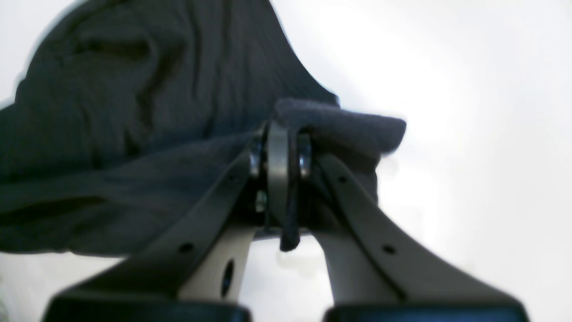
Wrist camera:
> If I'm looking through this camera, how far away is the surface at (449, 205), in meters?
0.237 m
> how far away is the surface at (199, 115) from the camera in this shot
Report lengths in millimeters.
226 mm
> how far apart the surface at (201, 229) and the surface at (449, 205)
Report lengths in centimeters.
25.2 cm
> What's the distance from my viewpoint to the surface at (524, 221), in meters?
0.225 m
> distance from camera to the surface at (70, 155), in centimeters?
23.5 cm
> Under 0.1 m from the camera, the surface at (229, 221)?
yes
